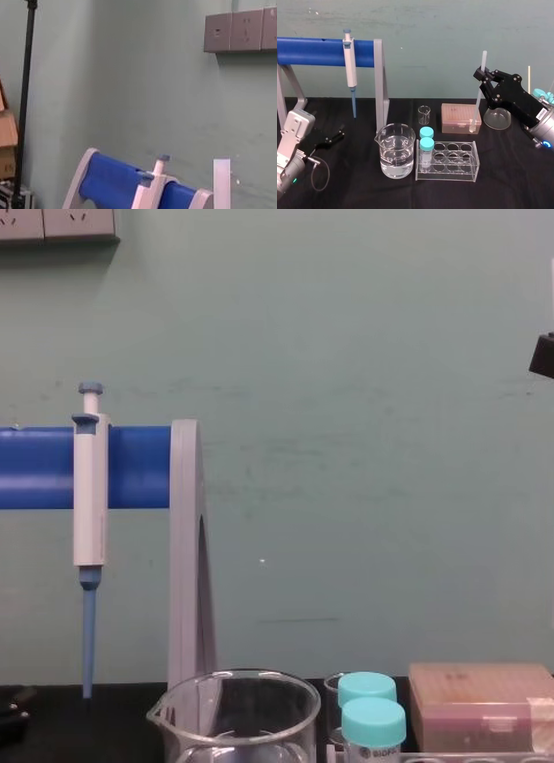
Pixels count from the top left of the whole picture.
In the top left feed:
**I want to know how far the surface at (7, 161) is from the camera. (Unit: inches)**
It's about 74.2in away.

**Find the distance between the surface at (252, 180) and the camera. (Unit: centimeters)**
It's roughly 85.6cm from the lens.

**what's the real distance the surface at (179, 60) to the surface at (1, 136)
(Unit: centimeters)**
That's roughly 105.8cm.

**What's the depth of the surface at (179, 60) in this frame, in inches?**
Roughly 42.2in from the viewpoint.

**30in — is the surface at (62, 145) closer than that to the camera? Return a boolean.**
false

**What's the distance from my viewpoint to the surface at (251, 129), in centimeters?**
About 86.5cm from the camera.

